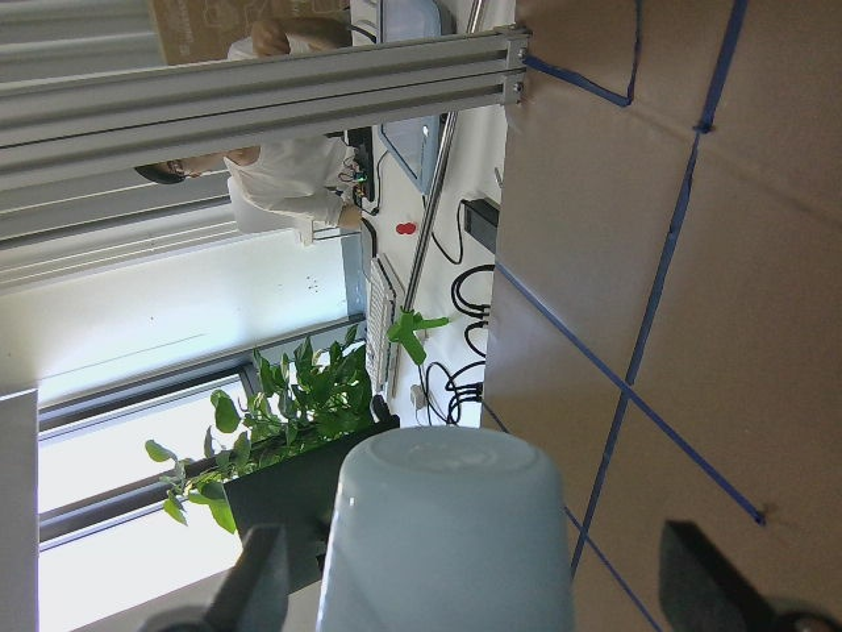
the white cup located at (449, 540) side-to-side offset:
Left 6 millimetres
